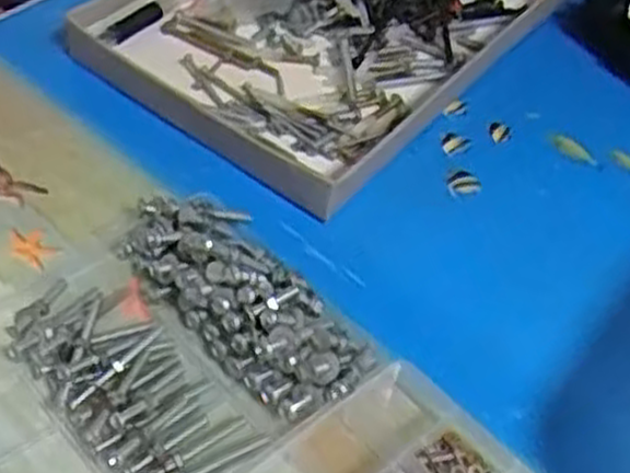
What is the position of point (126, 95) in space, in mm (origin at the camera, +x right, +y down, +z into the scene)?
(-103, -76, 474)

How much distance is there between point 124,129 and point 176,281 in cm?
11.5

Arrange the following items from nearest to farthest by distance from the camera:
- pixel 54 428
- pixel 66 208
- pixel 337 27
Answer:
pixel 54 428 → pixel 66 208 → pixel 337 27

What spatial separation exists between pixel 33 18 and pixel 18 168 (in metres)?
0.118

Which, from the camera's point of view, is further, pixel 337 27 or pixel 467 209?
pixel 337 27

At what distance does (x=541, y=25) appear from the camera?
0.553 metres

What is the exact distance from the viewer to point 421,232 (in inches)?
17.64

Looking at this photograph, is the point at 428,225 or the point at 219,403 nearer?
the point at 219,403

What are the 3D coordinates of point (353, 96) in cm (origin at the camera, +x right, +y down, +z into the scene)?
(2.2, -7.9, 49.6)

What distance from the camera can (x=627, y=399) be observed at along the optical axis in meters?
0.401

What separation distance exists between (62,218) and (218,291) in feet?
0.325

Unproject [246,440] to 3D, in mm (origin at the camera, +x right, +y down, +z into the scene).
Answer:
(-28, 82, 351)

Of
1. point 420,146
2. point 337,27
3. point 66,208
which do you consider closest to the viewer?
point 66,208

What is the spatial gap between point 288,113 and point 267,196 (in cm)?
6.3

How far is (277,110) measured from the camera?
48.0cm

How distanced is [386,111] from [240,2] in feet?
0.390

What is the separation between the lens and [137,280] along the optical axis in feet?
1.302

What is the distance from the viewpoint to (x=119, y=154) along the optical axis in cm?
44.9

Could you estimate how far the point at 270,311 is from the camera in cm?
36.7

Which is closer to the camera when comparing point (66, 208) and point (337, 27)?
point (66, 208)

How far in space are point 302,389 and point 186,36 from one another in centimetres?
24.4

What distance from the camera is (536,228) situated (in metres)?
0.460

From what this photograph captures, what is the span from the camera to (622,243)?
0.458 m
